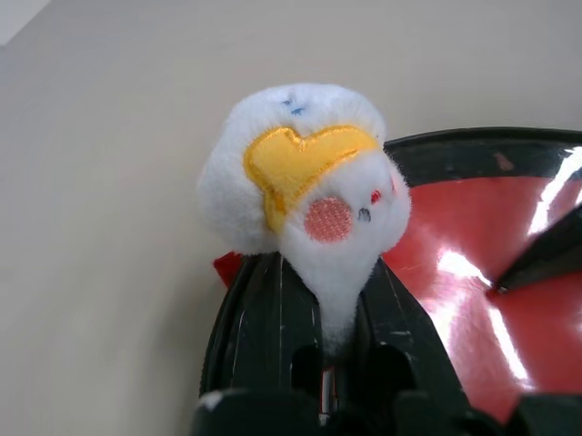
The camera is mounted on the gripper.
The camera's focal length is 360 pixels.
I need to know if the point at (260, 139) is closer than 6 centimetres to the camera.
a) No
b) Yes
a
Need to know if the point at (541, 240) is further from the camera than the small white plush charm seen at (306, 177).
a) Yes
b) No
a
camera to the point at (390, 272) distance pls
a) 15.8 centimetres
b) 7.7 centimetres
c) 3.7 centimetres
b
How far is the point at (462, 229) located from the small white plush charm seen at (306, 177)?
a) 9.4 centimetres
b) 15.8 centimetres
a
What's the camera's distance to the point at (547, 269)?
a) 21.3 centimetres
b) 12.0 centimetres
b
